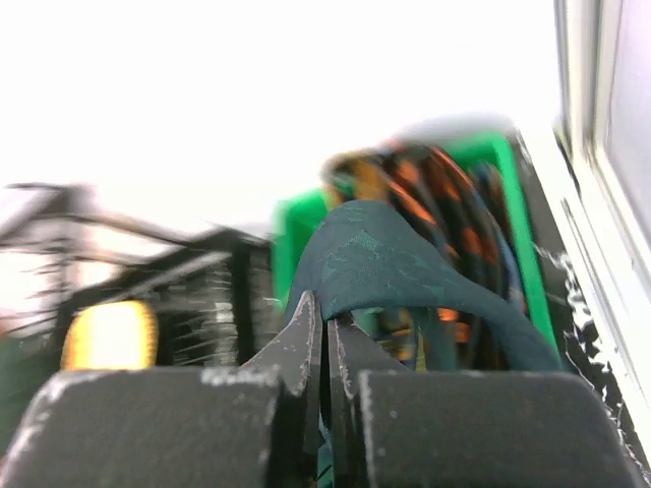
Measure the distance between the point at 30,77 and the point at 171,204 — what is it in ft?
0.612

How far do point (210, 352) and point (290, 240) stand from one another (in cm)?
20.8

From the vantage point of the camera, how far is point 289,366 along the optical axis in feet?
0.266

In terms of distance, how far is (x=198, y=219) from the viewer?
1.481ft

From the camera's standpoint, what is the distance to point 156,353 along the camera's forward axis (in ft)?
1.828

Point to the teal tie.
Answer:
(381, 258)

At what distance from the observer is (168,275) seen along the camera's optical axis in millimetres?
582

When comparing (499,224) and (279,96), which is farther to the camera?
(499,224)

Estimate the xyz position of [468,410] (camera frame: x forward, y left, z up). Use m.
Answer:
(0.032, -0.011, -0.013)

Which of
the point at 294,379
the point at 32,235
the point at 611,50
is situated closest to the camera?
the point at 294,379

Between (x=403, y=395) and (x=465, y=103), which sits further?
(x=465, y=103)

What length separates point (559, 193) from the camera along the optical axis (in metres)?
0.354

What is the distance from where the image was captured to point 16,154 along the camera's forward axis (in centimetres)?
29.0

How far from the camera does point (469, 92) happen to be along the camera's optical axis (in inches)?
12.40

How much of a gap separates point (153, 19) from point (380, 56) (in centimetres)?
13.9

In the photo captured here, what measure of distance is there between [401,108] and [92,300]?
552mm

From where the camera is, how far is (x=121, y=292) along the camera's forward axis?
1.958 ft

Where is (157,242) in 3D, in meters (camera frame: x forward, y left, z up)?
(0.491, 0.213, 0.007)
